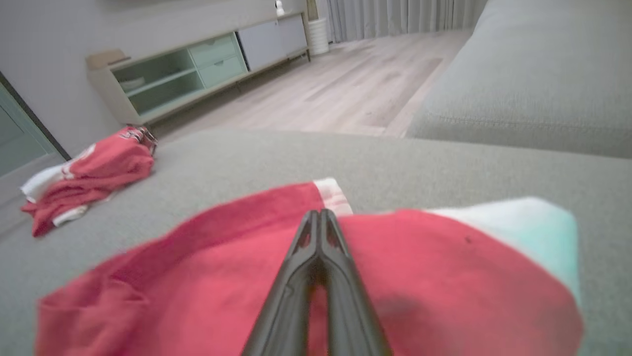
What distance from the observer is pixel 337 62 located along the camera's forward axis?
8.155ft

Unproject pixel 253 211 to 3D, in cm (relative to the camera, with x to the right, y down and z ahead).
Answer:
(-3.2, 0.7, 12.3)

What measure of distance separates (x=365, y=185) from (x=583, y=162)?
17.4cm

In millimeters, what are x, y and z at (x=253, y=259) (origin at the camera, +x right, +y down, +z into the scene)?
(-26, 25, 100)

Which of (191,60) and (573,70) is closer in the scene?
(573,70)

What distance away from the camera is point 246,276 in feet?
0.314

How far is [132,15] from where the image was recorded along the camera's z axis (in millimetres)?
1665

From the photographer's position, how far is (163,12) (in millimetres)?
1814

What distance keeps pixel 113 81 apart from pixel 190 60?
21.20 inches

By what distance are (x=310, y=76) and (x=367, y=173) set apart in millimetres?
2272

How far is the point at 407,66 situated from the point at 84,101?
2309 millimetres

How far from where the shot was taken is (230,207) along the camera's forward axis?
12.0 centimetres

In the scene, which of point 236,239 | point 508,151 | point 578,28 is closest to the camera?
point 236,239

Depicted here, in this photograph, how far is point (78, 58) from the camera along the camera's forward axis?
1.507m

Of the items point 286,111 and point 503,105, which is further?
point 286,111

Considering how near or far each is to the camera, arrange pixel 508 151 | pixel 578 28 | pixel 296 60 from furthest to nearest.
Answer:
pixel 296 60, pixel 578 28, pixel 508 151

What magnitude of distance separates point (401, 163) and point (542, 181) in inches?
4.08

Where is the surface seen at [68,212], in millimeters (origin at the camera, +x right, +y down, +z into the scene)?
(-308, 17, 290)

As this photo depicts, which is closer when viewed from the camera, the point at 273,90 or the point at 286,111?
the point at 286,111

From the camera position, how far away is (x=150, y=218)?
24.3 centimetres

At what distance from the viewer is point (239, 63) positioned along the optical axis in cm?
205.9

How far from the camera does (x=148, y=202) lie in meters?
0.270

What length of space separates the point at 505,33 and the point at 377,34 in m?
3.162
